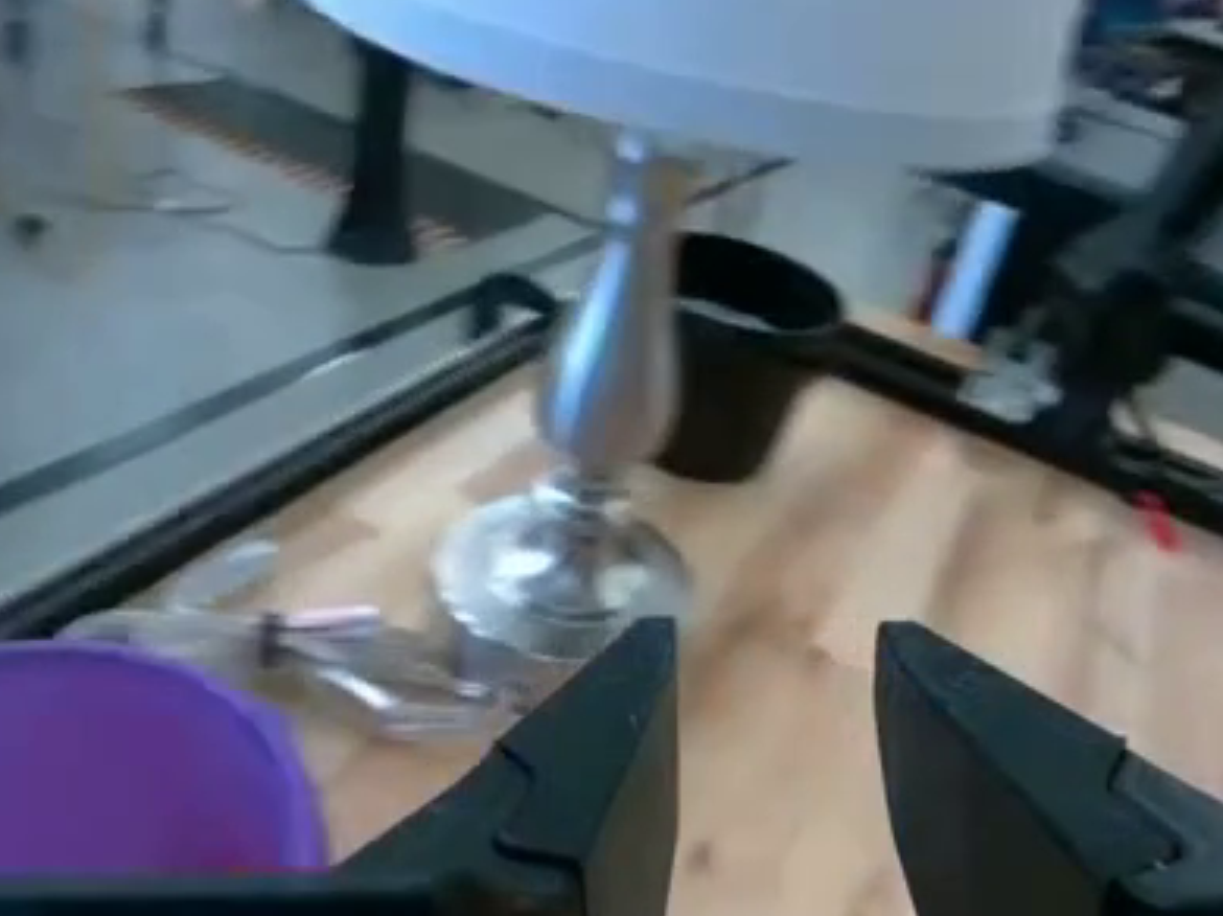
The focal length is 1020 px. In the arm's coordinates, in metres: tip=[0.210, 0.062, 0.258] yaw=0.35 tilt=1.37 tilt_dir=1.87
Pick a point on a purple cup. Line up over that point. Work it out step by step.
Purple cup: pixel (36, 757)
Spot straight below the gripper: below the image
Error right in the image ≈ -0.159 m
Error up in the image ≈ 0.121 m
Image right, in the arm's axes = (cos(yaw), sin(yaw)) = (cos(0.35), sin(0.35)) = (0.939, 0.343)
Image up, in the arm's axes = (-sin(yaw), cos(yaw)) = (-0.343, 0.939)
Move = error right × image right + error up × image up = -0.159 × (0.939, 0.343) + 0.121 × (-0.343, 0.939) = (-0.191, 0.059) m
Goal = tip + move = (0.210, 0.062) + (-0.191, 0.059) = (0.019, 0.121) m
Distance to move = √((-0.191)² + 0.059²) = 0.200 m
Lined up before moving (within 0.02 m)? 0.200 ≥ 0.02, so no
